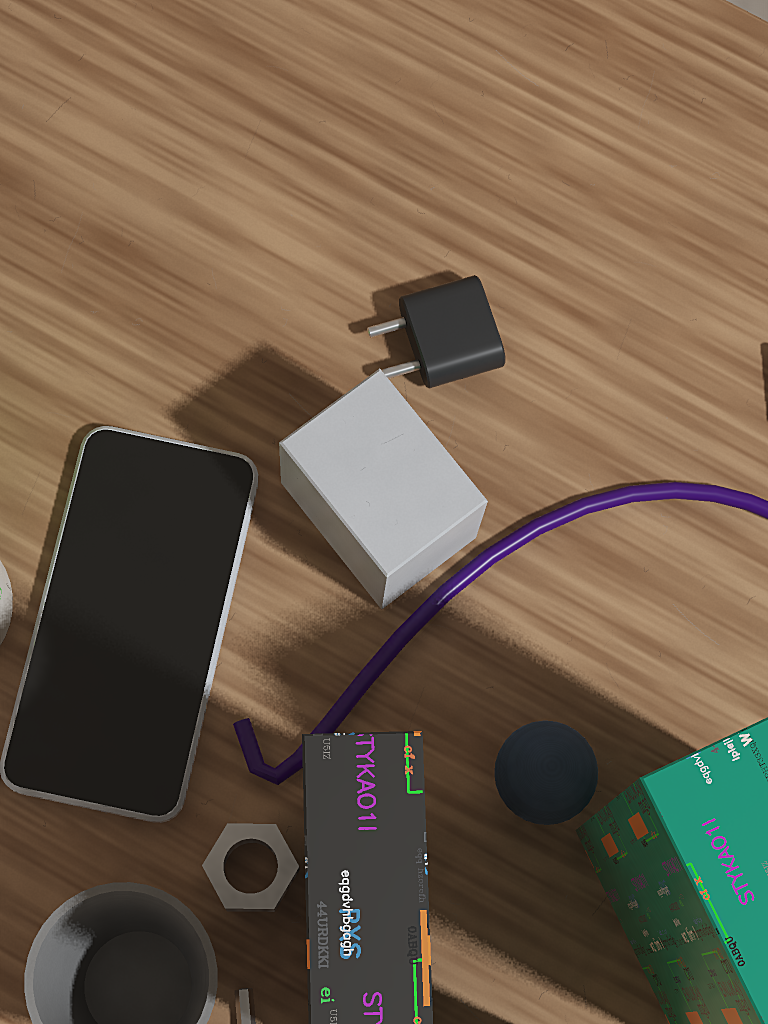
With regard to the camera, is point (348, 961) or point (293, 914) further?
point (293, 914)

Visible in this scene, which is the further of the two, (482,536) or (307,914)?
(482,536)

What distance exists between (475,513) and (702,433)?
0.12 m

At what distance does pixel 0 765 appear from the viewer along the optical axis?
823 millimetres

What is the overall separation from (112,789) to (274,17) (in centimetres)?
33.8

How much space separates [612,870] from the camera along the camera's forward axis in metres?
0.79

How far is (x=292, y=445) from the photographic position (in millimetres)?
802

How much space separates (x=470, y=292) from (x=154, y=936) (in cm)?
28.6

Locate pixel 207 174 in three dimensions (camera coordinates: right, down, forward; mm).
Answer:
(-74, -142, 894)

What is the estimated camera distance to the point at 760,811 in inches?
26.26

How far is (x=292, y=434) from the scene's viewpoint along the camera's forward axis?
804mm

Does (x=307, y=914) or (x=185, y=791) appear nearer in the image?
(x=307, y=914)

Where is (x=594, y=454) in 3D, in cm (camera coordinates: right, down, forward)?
(8.6, -2.4, 87.0)

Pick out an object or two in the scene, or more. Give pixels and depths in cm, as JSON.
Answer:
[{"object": "ball", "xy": [546, 772], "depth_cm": 79.7}, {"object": "nut", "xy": [237, 839], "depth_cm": 80.9}]

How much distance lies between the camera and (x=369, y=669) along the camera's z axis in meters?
0.84

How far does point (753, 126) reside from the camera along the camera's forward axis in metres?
0.91

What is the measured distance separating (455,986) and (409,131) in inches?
13.99

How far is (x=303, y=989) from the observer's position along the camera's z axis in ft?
2.67
